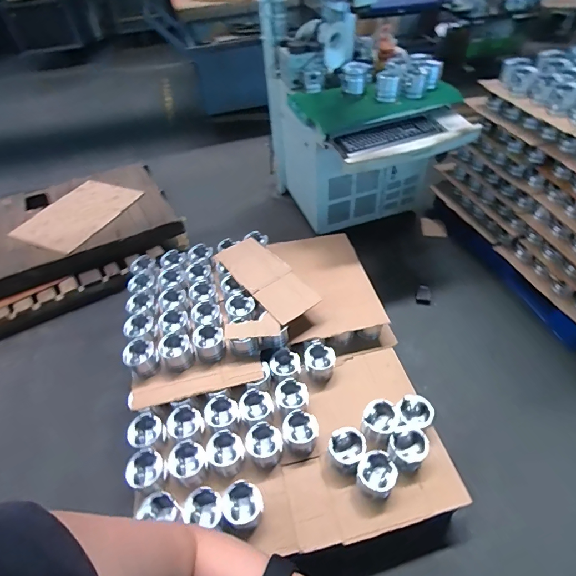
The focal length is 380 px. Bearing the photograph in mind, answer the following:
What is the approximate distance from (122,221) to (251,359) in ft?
4.341

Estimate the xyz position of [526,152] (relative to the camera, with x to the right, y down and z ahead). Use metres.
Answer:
(1.112, -0.629, 1.755)

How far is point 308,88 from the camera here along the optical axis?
188.8cm

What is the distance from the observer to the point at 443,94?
1.831 m

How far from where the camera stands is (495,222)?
6.512 feet

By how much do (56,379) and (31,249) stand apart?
2.511 ft

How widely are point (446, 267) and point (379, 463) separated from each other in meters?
1.258

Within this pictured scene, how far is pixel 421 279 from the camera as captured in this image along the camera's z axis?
202.2 cm

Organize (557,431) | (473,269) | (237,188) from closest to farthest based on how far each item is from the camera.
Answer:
(557,431) < (473,269) < (237,188)

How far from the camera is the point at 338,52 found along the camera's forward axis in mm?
1891

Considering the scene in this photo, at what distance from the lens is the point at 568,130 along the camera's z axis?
1.532 meters

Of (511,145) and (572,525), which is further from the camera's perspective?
(511,145)

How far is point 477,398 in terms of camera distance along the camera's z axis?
1.629 m

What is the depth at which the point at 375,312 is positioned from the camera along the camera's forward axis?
1545mm

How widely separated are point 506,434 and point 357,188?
1369mm

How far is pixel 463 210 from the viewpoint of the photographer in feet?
7.217

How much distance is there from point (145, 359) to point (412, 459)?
0.963 m

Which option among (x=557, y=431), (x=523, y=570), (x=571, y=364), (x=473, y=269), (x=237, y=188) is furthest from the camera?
(x=237, y=188)

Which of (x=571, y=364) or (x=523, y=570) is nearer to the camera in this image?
(x=523, y=570)

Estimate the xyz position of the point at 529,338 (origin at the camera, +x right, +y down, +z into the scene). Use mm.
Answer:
(1154, 243, 1804)

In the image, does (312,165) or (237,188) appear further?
(237,188)

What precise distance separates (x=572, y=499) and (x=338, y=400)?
83.6 centimetres

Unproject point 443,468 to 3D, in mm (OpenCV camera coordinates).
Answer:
(499, 581, 1212)
